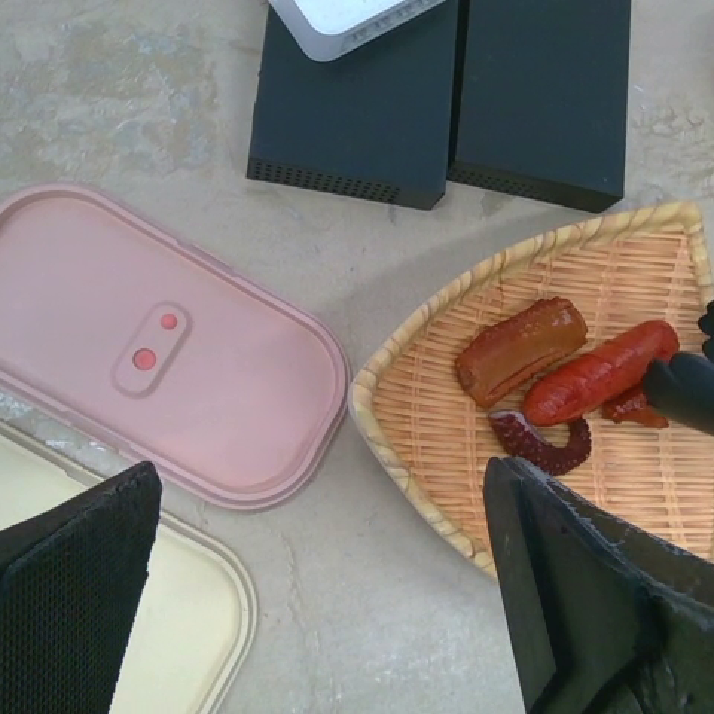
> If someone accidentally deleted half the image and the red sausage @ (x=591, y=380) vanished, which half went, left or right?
right
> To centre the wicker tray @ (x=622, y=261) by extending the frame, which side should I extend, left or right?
right
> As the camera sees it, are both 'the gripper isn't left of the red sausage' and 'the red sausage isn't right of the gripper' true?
no
